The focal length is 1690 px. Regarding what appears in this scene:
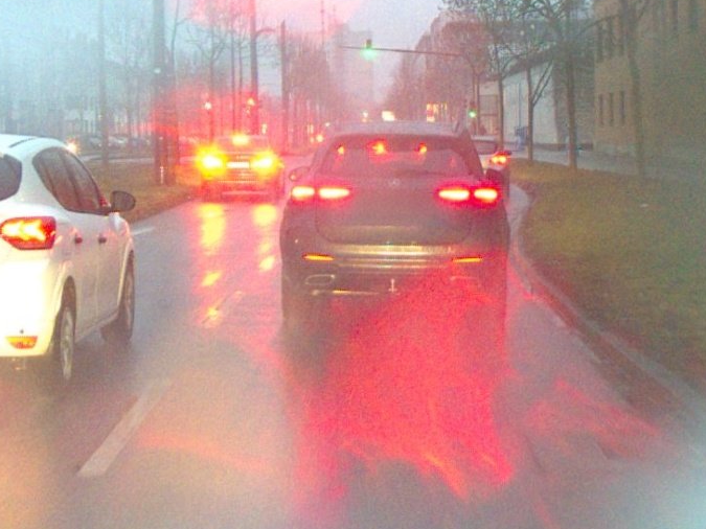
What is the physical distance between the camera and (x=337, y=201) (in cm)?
1288

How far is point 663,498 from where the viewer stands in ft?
24.4

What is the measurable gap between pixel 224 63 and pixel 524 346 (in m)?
3.06

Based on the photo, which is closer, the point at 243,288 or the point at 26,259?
the point at 26,259

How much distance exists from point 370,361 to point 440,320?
608mm

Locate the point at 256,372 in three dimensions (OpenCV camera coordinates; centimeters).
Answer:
(-72, 77, 1285)

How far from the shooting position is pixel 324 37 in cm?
1276

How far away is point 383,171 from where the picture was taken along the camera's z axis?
12.9 metres

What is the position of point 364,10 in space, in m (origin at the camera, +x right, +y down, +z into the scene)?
(0.08, -1.86, 12.90)

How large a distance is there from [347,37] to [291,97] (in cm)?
62

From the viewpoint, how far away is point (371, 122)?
1288cm

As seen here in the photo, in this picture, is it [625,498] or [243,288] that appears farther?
[243,288]

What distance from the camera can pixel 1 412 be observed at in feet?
29.6

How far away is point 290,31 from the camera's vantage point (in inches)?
508

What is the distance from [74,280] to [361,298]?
12.1 feet

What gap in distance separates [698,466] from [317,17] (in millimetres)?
5762

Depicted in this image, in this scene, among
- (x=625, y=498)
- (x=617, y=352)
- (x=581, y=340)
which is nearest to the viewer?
(x=625, y=498)

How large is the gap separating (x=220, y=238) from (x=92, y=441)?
3.95 m

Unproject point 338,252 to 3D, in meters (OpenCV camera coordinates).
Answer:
(-0.11, -0.09, 12.93)

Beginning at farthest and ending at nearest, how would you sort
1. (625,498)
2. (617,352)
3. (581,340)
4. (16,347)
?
(581,340) → (617,352) → (16,347) → (625,498)

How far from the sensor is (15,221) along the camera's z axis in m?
9.10

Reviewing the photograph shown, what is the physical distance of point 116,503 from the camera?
7814 millimetres

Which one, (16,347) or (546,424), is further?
(546,424)
